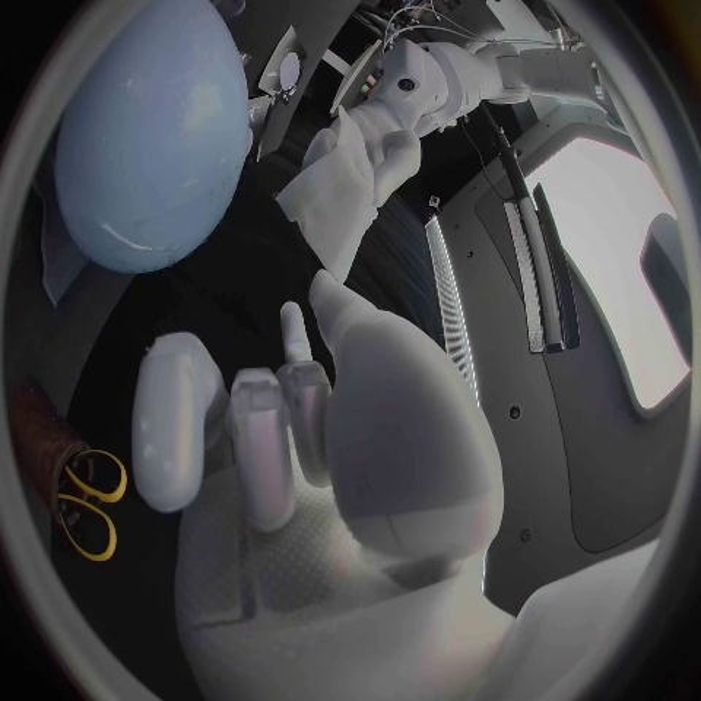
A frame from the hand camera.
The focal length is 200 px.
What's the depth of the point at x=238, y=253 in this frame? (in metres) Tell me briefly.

0.69 m, roughly.

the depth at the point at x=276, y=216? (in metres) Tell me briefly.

About 0.88 m.

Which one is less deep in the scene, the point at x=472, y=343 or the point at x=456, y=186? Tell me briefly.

Should be the point at x=472, y=343.

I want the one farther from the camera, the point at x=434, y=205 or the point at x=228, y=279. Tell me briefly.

The point at x=434, y=205, by depth.

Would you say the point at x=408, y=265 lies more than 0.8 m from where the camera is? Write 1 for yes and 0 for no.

1

